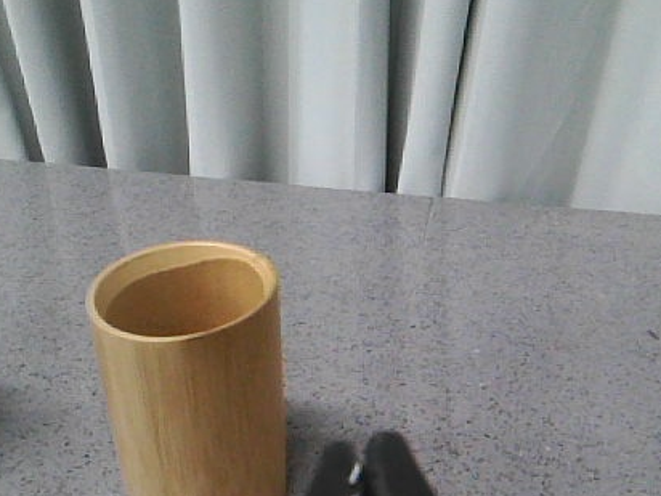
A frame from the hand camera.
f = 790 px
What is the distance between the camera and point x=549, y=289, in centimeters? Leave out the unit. 57.9
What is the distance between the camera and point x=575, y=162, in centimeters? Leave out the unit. 71.9
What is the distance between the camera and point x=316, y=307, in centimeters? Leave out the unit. 56.0
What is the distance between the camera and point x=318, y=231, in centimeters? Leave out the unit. 65.9
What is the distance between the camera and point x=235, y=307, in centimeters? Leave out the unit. 38.4
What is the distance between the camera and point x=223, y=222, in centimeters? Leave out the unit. 67.4
